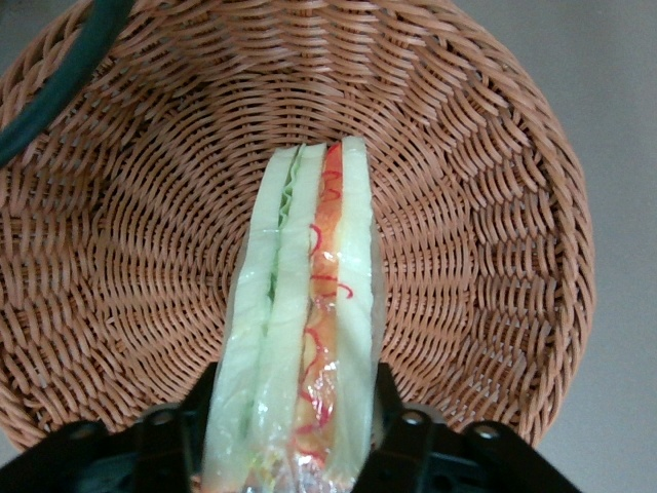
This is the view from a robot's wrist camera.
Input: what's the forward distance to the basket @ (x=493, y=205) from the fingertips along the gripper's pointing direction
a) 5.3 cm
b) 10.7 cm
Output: a)
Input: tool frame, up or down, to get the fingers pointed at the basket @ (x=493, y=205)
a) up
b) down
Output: a)
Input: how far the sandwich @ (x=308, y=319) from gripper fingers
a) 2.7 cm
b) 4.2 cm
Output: b)
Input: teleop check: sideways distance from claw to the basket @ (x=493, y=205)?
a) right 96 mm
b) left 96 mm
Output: a)
